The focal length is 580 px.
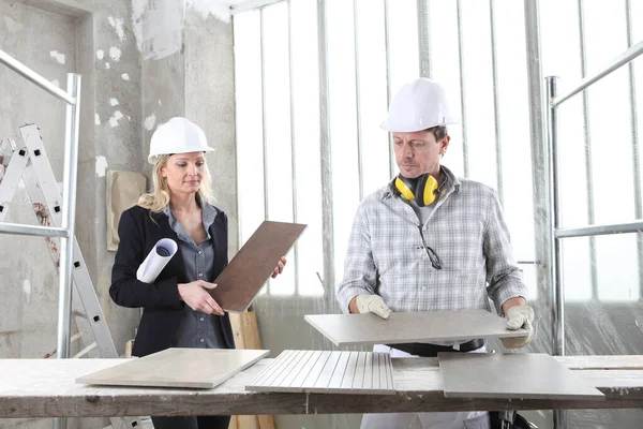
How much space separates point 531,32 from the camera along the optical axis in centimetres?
356

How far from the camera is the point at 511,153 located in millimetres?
3641

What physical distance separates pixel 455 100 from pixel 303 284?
1.80 meters

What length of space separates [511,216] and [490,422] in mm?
1997

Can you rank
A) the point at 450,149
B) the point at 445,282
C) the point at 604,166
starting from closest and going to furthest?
1. the point at 445,282
2. the point at 604,166
3. the point at 450,149

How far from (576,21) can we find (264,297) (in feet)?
9.72

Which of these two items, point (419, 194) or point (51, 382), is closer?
point (51, 382)

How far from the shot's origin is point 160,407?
1.26 metres

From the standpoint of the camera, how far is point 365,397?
1.25 metres

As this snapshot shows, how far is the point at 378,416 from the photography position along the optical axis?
1878 millimetres

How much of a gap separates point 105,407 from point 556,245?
1.52 meters

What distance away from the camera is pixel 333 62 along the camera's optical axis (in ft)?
14.5

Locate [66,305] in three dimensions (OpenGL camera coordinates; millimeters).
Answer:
(-961, -342, -2180)

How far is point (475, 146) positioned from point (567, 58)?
0.75m

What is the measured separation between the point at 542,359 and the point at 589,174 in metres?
2.18

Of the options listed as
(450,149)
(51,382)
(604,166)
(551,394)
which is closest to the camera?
(551,394)

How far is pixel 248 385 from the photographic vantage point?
1217mm

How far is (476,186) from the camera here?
2178 millimetres

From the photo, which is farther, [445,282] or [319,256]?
[319,256]

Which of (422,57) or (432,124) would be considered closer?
(432,124)

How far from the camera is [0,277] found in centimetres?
383

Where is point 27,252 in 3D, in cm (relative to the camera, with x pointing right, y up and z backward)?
(-204, -26, -400)

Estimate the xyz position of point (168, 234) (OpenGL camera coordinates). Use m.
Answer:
(-0.64, -0.08, -2.42)
